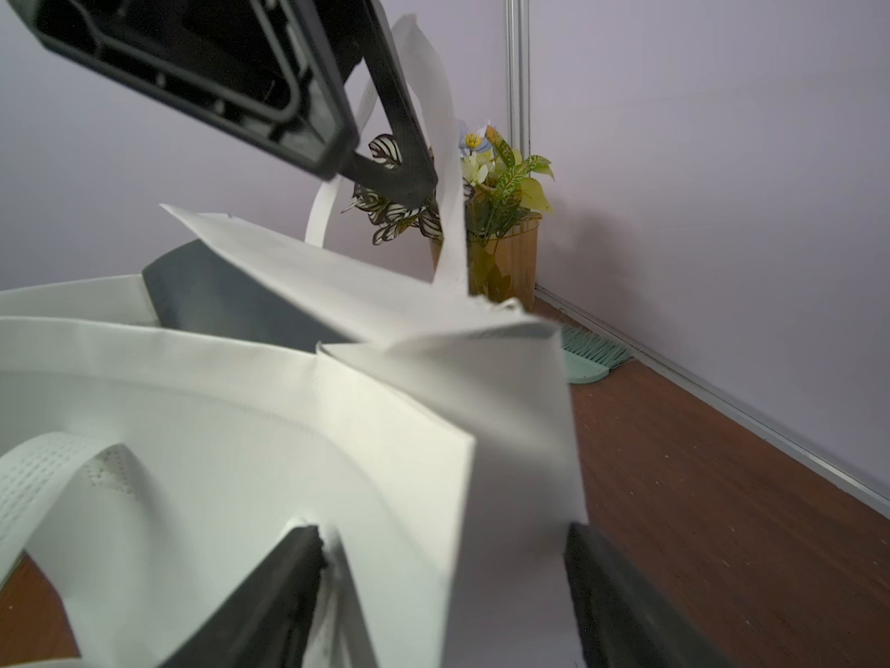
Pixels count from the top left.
Query: Determine, in the wrist camera frame, whether the TCP must shift up or down to point straight at the handle @ (449, 186). Answer in JSON.
Result: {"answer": "up"}
Query: What left-right shift would put the TCP in line with the handle @ (449, 186) (mm)? Answer in JSON. Use signs: + is right.
Result: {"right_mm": 9}
Query: How far ahead of the fingertips, in the direction they point, is the handle @ (449, 186) (mm)? Answer in JSON.
Result: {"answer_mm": 102}
